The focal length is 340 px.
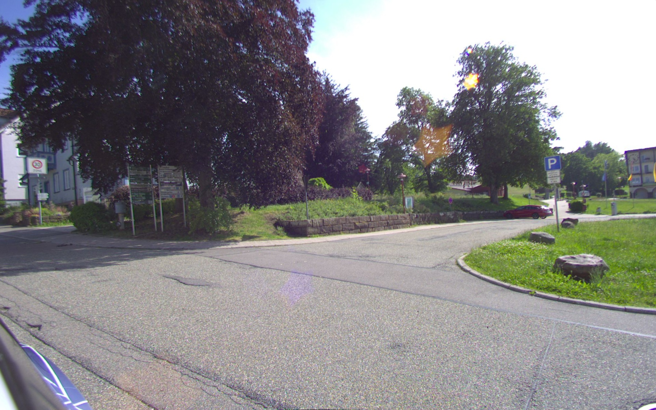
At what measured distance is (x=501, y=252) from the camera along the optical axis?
8.39 m

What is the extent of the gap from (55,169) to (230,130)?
68.4 feet

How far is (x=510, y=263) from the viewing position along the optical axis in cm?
724

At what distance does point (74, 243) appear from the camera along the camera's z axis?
12.0 meters

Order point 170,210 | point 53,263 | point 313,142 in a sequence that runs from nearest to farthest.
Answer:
point 53,263, point 313,142, point 170,210

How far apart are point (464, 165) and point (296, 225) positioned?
1210 inches

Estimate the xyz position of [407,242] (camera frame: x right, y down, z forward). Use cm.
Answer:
(310, 135, 1243)

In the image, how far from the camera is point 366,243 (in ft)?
40.5

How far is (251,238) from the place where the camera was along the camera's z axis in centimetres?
1377

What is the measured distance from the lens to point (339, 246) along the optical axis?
11.8 meters

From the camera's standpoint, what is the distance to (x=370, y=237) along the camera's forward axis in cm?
1560

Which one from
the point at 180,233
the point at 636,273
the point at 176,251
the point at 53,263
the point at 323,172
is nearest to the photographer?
the point at 636,273

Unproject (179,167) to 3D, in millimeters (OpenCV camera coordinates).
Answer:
(-5585, -1382, 13280)

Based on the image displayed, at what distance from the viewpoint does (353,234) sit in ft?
56.7

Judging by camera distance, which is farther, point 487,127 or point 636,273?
point 487,127

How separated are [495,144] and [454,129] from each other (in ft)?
14.9

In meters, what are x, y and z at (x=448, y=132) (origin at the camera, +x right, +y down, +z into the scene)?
(16.71, -9.21, 45.38)

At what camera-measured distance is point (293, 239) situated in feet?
46.7

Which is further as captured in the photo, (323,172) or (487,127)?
(323,172)

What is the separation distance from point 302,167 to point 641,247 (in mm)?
11545

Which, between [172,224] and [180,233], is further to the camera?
[172,224]

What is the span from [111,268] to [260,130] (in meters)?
6.21

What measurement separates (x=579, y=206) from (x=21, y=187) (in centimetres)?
6578
